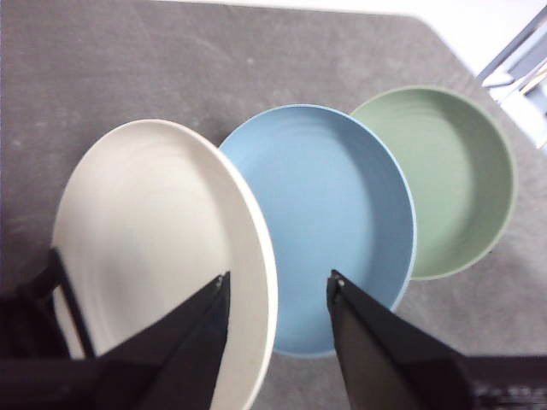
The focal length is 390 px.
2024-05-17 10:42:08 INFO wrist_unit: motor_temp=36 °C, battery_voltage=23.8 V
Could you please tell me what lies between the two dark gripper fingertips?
The rim of a cream dish

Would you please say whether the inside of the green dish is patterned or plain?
Plain

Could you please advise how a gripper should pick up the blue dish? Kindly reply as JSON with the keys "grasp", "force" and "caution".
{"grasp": "pinch the rim with one finger inside and one outside", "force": "gentle but firm", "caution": "keep it level and avoid knocking the neighbouring dishes"}

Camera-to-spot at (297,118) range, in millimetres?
around 322 mm

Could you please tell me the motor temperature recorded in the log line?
36 °C

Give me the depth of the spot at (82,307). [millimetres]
around 273 mm

